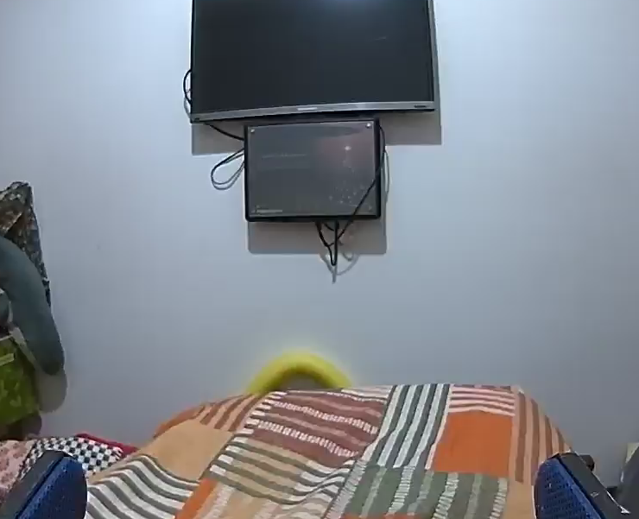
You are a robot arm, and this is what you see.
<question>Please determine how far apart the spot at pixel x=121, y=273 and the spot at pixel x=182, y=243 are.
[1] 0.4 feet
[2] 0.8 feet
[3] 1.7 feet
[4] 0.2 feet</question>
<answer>2</answer>
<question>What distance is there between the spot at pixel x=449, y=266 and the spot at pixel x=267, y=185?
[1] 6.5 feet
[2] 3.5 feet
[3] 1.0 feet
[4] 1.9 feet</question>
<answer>4</answer>
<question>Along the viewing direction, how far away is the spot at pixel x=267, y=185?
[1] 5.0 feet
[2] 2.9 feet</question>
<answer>1</answer>
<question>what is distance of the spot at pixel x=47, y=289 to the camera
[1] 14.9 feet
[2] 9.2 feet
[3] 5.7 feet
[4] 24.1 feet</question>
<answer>3</answer>
